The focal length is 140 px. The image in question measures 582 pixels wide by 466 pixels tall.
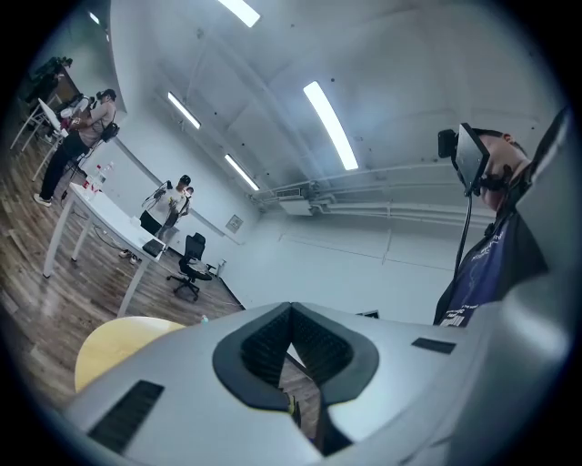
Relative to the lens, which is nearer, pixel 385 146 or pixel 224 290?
pixel 385 146

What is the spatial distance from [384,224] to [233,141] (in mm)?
4545

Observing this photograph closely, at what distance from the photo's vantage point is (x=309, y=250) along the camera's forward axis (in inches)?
133.04

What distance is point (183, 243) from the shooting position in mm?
4111

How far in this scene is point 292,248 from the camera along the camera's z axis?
3775 mm

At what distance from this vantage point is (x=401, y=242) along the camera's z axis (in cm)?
220.3

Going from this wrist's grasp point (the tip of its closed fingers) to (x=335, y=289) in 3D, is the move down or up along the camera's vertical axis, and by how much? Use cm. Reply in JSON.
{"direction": "down", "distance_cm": 110.0}

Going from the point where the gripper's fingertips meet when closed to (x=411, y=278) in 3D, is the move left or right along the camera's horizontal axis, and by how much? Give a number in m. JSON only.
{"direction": "right", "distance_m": 1.954}

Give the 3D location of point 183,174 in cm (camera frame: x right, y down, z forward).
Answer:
(-376.6, -191.5, 381.0)

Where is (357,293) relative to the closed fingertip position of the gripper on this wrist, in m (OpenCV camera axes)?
(1.147, 1.077, 2.056)

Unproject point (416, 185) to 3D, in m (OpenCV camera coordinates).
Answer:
(2.382, -0.860, 2.050)

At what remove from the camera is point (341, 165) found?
2.90 metres

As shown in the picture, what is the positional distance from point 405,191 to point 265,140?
363.4 centimetres

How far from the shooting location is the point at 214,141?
3.80 m

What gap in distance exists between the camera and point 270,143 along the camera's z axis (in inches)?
127.05

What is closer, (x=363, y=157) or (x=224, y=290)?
(x=363, y=157)

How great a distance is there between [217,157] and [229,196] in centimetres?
153.9

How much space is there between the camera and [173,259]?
3252 millimetres

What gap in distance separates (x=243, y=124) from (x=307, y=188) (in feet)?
8.11

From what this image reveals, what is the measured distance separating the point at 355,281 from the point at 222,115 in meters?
5.19

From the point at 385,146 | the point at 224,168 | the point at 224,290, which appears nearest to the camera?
the point at 385,146

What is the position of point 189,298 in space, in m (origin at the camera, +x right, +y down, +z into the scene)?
(-1.944, 1.312, 2.076)

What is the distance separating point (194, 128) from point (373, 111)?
512.6 cm

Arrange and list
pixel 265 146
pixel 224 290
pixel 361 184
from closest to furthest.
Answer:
pixel 361 184
pixel 265 146
pixel 224 290

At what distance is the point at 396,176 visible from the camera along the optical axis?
7.886 ft

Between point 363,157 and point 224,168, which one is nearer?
point 363,157

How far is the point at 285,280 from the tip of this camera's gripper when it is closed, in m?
3.35
